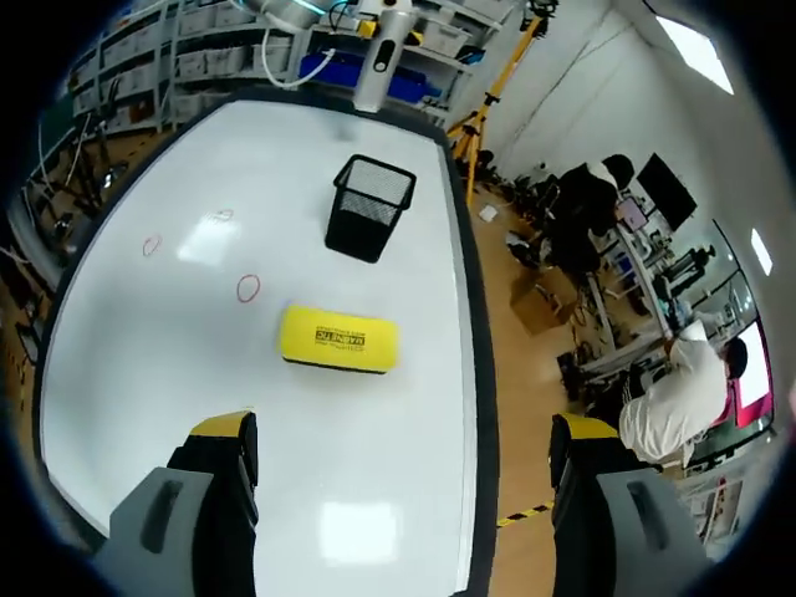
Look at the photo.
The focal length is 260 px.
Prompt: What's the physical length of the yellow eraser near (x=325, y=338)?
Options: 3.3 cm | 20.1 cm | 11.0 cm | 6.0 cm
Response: 11.0 cm

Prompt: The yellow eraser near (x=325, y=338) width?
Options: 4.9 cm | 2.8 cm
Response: 4.9 cm

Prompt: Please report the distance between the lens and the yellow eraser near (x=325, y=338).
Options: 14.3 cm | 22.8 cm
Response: 22.8 cm

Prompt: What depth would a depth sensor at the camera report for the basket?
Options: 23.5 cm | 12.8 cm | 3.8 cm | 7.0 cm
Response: 23.5 cm

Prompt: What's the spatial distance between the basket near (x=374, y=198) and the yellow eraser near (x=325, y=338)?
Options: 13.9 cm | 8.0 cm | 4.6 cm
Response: 13.9 cm

